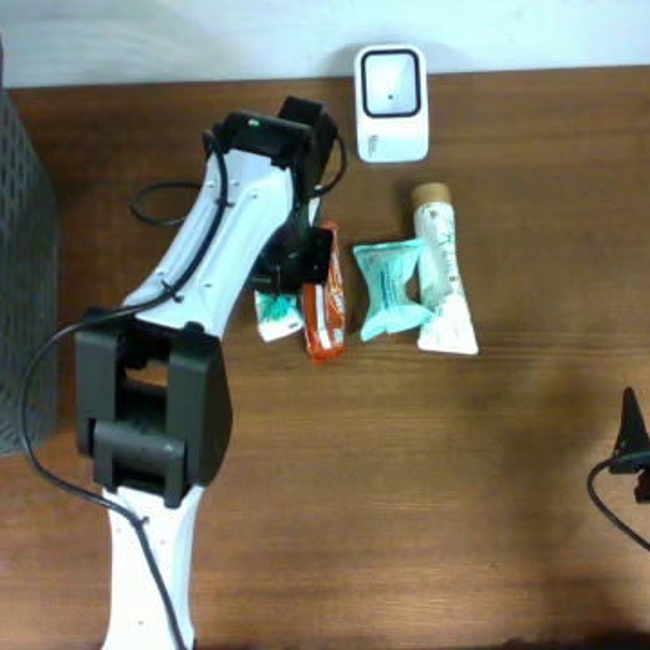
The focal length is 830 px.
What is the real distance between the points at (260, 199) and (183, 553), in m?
0.280
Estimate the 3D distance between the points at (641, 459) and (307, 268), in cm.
36.0
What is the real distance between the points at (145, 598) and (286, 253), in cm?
32.6
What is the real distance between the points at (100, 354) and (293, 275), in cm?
30.4
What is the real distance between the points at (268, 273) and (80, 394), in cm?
29.3
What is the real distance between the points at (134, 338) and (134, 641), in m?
0.257
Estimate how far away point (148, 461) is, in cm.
56.0
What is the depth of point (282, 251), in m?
0.773
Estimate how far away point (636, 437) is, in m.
0.717
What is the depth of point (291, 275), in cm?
81.1
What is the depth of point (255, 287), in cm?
82.7
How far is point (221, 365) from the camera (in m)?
0.544
